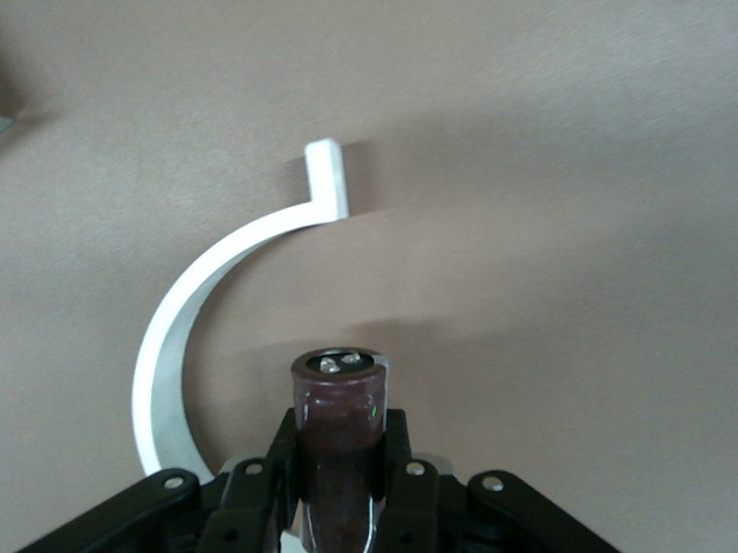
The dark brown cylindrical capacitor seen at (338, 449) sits 0.128 m from the camera.
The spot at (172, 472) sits 0.112 m from the camera.
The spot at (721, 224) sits 0.161 m from the camera.
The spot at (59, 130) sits 0.160 m from the camera.
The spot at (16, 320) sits 0.177 m from the camera.
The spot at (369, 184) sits 0.161 m from the camera.
